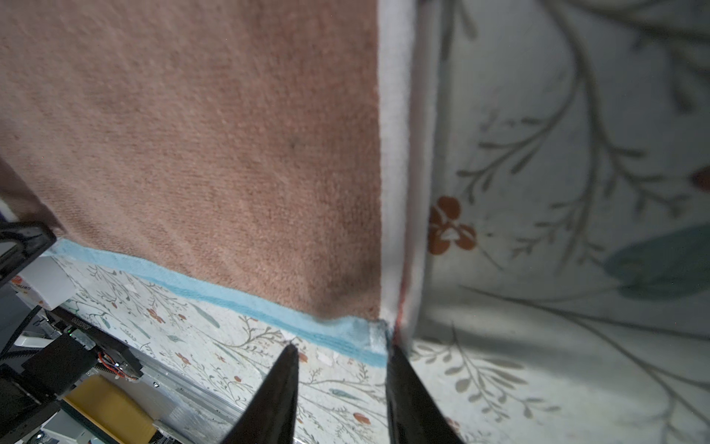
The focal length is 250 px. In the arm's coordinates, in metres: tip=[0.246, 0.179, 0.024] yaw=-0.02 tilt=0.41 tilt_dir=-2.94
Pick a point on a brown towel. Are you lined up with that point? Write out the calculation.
Brown towel: pixel (188, 119)
Going straight down, the gripper lands at: (353, 326)
Offset right in the image ≈ -0.051 m
Offset up in the image ≈ 0.076 m
Image right, in the arm's axes = (cos(yaw), sin(yaw)) = (cos(-0.02), sin(-0.02)) = (1.000, -0.020)
Image up, in the arm's axes = (-sin(yaw), cos(yaw)) = (0.020, 1.000)
Move = offset right × image right + offset up × image up = -0.051 × (1.000, -0.020) + 0.076 × (0.020, 1.000) = (-0.049, 0.077) m
New position = tip + move = (0.246, 0.179) + (-0.049, 0.077) = (0.197, 0.256) m
Distance to move = √((-0.049)² + 0.077²) = 0.091 m
Lined up (within 0.02 m)? 0.091 ≥ 0.02, so no
